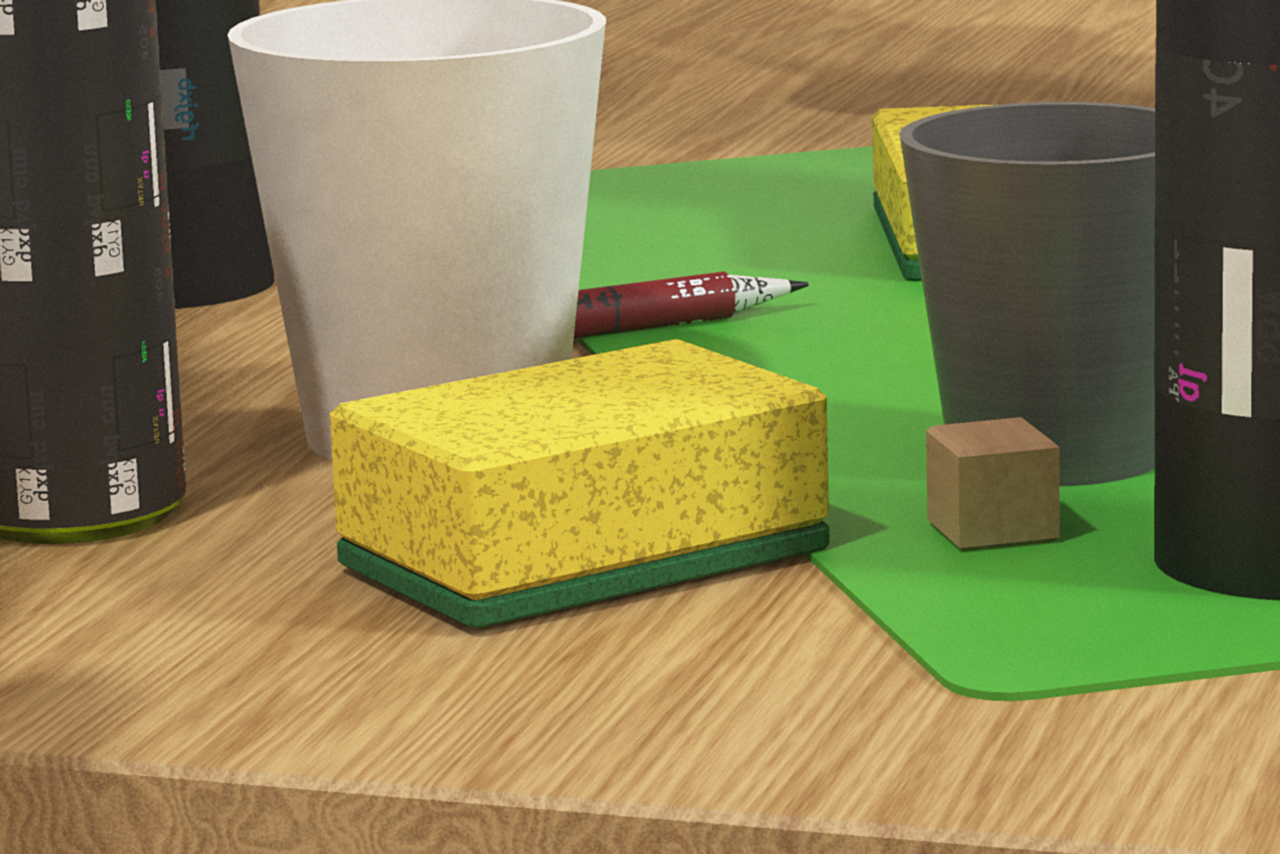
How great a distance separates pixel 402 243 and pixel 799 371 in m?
0.139

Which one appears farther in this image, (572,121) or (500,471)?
(572,121)

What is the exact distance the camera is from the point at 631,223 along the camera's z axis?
1233 millimetres

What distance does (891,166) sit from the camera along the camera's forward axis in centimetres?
117.5

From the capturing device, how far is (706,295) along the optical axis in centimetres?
110.5

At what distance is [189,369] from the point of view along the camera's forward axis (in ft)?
3.568

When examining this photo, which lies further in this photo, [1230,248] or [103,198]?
[103,198]

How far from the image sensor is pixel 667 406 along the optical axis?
889 mm

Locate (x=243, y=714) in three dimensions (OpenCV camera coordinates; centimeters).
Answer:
(-8.0, 5.8, 82.0)

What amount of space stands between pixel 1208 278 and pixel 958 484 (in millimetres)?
80

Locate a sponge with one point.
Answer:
[579, 480]

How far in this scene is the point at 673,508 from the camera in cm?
88.2

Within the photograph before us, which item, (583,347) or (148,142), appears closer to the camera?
(148,142)

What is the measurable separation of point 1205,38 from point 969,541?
0.426ft

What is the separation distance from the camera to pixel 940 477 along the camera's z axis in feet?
2.990

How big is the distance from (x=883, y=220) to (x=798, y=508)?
319mm

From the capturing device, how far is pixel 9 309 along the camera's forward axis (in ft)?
3.016

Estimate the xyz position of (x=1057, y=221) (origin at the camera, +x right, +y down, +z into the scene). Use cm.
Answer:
(9.5, -4.7, 92.5)
